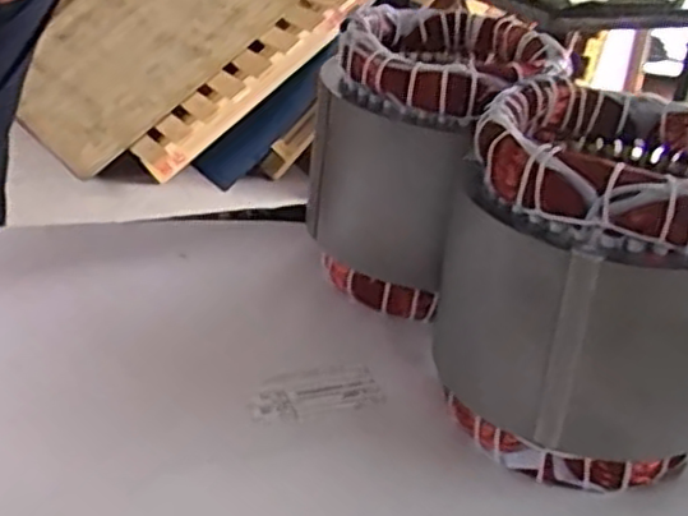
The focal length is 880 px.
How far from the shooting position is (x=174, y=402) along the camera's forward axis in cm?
47.0

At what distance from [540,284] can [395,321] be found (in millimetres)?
212

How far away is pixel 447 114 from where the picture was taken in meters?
0.49

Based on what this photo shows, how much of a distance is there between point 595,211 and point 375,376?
0.599 ft

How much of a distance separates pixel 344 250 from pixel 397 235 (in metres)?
0.04

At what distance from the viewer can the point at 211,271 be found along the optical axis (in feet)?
1.92

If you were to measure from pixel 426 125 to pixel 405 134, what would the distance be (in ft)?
0.04

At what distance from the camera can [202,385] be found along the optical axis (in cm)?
48.3

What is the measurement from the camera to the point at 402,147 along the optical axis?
1.642 ft

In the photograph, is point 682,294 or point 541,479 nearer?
point 682,294

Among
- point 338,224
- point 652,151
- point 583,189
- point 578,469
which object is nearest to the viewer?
point 583,189

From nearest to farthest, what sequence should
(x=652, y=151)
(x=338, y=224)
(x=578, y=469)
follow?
1. (x=578, y=469)
2. (x=652, y=151)
3. (x=338, y=224)

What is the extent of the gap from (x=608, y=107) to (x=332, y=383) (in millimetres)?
214

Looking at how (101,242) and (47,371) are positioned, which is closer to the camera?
(47,371)

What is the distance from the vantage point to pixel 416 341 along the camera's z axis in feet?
1.79

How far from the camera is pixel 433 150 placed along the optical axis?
0.49 m

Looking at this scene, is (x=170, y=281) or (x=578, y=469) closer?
(x=578, y=469)

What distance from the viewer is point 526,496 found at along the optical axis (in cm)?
41.9

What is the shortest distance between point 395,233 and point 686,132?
0.568 ft

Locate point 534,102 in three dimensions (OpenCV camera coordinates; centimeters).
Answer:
(9.8, -8.0, 44.8)

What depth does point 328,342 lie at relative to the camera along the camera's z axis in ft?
1.74

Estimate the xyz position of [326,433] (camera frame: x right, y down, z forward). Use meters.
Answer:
(-0.009, 0.091, 0.456)

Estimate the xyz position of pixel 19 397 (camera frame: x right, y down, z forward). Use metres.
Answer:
(-0.168, 0.072, 0.467)
